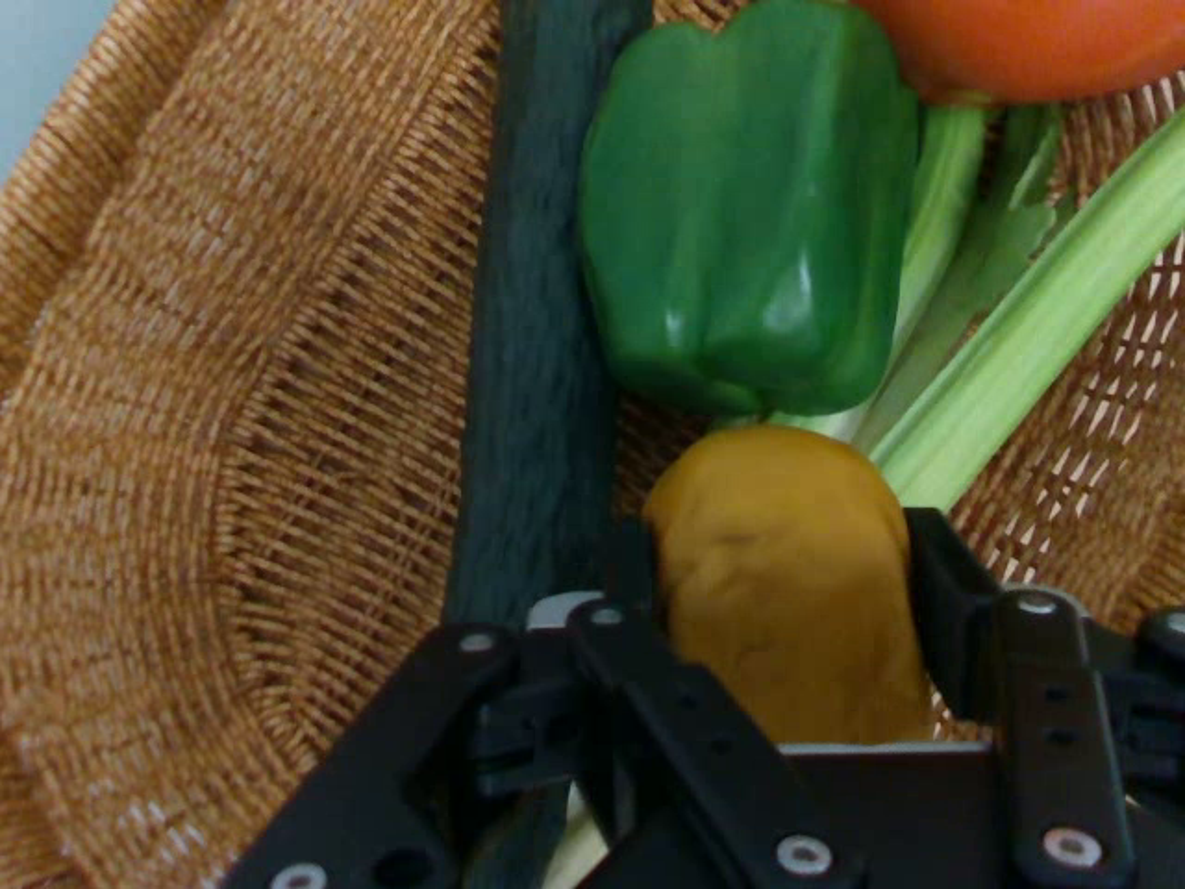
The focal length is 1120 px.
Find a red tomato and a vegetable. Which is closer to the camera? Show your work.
Red tomato: pixel (1017, 37), depth ≈ 22.2 cm
Vegetable: pixel (789, 576), depth ≈ 17.4 cm
Depths: 17.4 < 22.2
Closer: vegetable
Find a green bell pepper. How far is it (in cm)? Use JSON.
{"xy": [750, 206], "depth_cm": 22.0}
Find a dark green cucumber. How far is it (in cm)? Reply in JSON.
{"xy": [537, 332], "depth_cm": 24.2}
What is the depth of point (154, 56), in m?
0.264
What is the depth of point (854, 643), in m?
0.170
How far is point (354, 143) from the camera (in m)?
0.305
